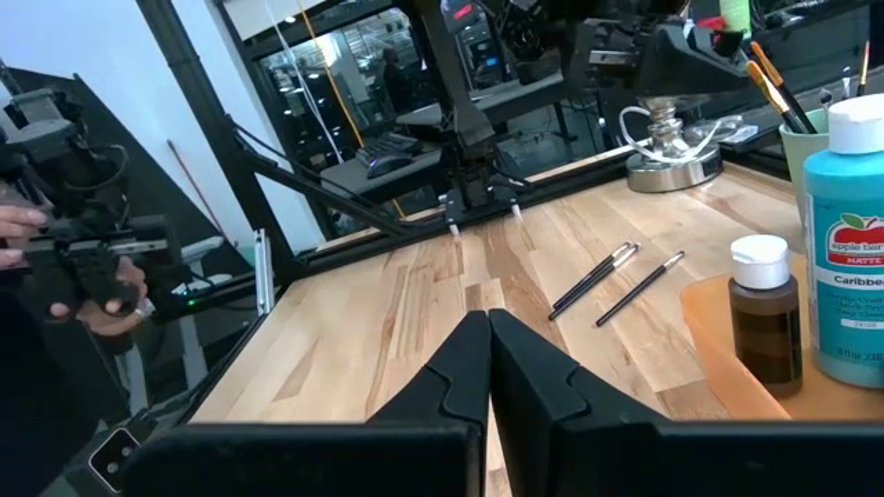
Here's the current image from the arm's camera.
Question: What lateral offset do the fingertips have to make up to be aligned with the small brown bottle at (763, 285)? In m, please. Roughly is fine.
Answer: 0.16 m right

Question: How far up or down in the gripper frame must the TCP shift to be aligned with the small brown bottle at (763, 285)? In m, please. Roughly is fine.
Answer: 0.05 m down

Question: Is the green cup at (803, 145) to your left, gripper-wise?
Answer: no

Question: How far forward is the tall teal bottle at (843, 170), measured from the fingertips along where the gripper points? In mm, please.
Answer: about 123 mm

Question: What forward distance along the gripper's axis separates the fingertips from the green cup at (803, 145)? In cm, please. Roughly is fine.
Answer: about 27 cm

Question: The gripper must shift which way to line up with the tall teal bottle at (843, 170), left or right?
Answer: right

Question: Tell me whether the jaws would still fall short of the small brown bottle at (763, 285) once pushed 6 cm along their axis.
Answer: yes

